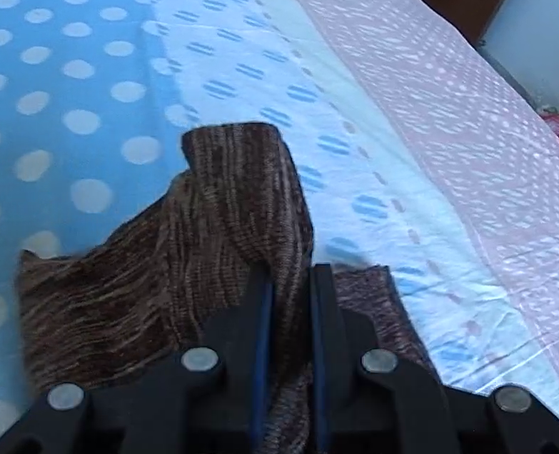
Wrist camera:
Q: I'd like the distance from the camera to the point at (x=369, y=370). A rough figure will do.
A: 8 centimetres
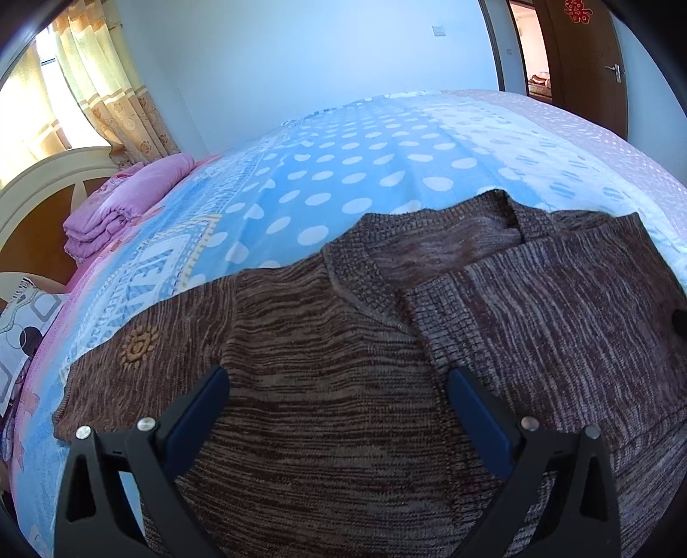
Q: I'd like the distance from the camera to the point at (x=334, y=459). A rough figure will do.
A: 10 centimetres
